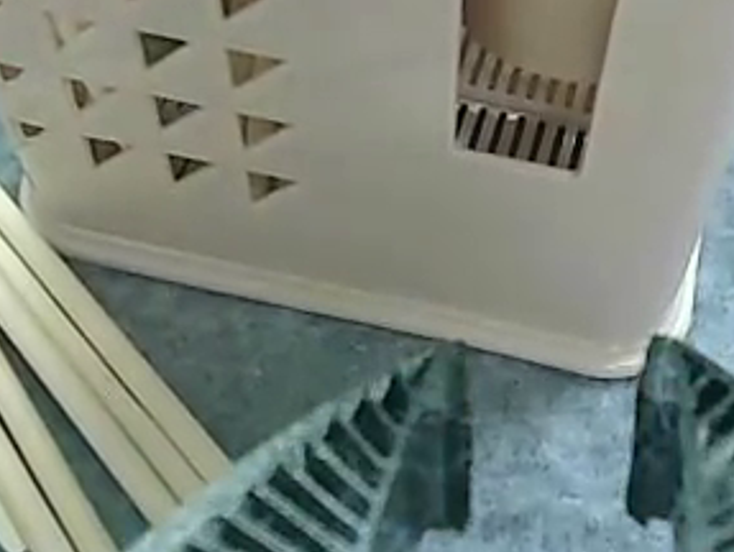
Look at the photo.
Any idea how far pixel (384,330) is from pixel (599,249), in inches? 2.1 in.
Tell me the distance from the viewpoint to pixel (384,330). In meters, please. 0.240 m.
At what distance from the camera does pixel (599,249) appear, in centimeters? 20.4 cm.
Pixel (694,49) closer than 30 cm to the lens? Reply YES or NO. YES.
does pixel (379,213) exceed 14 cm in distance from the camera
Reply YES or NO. YES.
